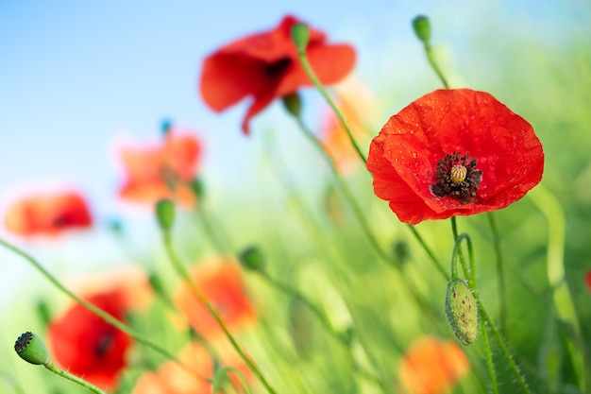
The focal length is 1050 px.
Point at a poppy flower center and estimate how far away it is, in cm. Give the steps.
Position in the image: (457, 178)
Endpoints: (451, 197), (465, 153)
Size in the image = √((465 − 451)² + (197 − 153)²) = 46 px
Actual size ≈ 1.5 cm
Distance = focal length × actual size / size in the image = 1050 × 1.5 / 46 = 34.2 cm
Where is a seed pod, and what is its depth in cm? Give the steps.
Position in the image: (462, 311)
Endpoints: (455, 278), (467, 345)
Size in the image = √((467 − 455)² + (345 − 278)²) = 68 px
Actual size ≈ 2.1 cm
Distance = focal length × actual size / size in the image = 1050 × 2.1 / 68 = 32.4 cm
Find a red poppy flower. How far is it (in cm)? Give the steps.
Position in the image: (454, 157)
Endpoints: (367, 168), (541, 145)
Size in the image = √((541 − 367)² + (168 − 145)²) = 176 px
Actual size ≈ 5.7 cm
Distance = focal length × actual size / size in the image = 1050 × 5.7 / 176 = 34.0 cm
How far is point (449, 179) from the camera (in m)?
0.352
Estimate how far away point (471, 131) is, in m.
0.350
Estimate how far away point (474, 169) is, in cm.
35.4
